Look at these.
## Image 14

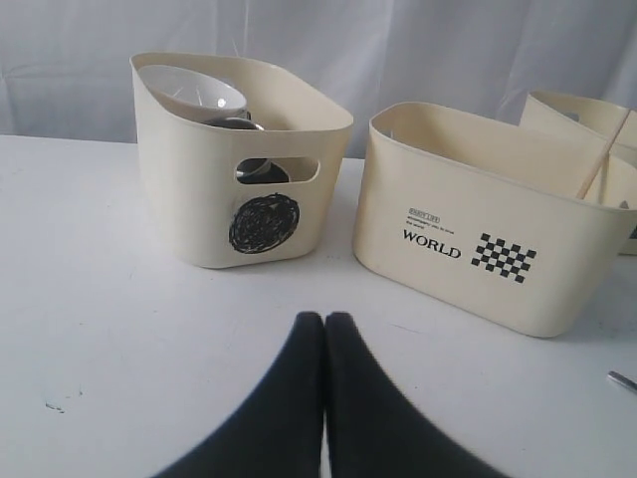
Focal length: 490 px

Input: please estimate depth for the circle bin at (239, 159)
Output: The camera is 39.0 centimeters from the circle bin at (239, 159).
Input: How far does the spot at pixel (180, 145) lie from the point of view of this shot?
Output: That's 38.8 centimeters.
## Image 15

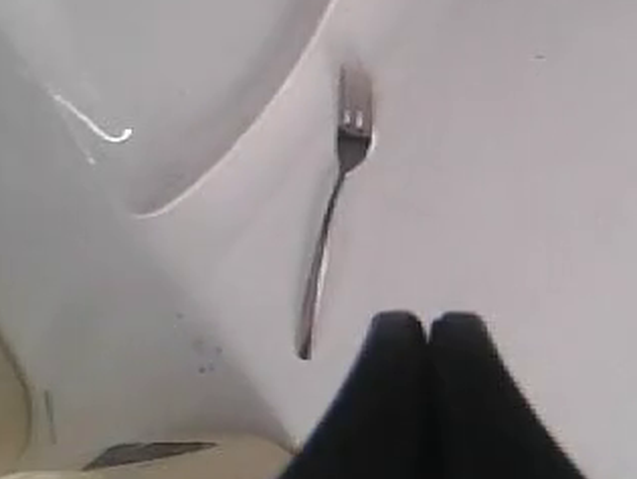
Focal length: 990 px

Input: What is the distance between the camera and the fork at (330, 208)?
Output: Roughly 50.3 centimeters.
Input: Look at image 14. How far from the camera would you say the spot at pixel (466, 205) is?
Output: The camera is 40.8 centimeters from the spot at pixel (466, 205).
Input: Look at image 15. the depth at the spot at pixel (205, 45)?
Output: Estimated at 54.4 centimeters.
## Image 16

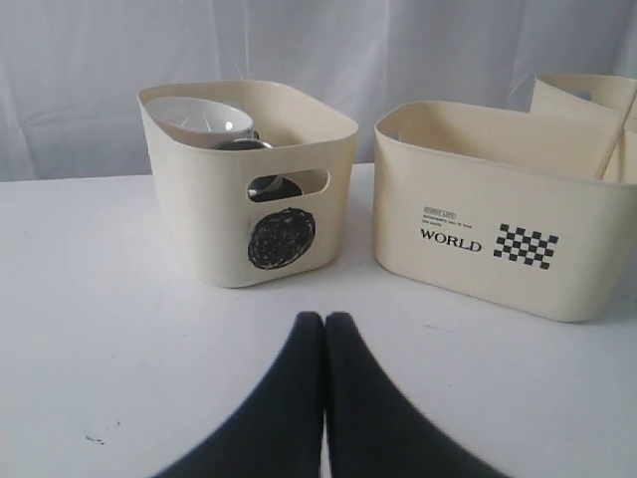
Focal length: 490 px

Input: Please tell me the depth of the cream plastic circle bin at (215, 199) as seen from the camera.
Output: I'd estimate 40.1 centimeters.
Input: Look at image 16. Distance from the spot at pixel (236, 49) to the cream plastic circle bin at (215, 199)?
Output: approx 38.4 centimeters
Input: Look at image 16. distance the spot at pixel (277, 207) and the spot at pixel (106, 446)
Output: Approximately 21.3 centimeters.
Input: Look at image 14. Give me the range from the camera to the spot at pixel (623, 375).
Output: Roughly 41.8 centimeters.
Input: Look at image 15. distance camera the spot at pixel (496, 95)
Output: The spot at pixel (496, 95) sits about 43.3 centimeters away.
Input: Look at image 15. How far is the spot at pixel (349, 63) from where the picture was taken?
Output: It's 48.3 centimeters away.
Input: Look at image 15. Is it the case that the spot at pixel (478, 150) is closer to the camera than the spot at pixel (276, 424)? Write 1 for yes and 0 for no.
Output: 1
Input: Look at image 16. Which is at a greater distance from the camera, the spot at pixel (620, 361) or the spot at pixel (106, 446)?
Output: The spot at pixel (620, 361), it's more distant.
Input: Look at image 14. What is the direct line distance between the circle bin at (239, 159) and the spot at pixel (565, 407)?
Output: About 31.3 centimeters, straight-line.
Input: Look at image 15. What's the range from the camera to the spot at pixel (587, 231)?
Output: 41.3 centimeters from the camera.
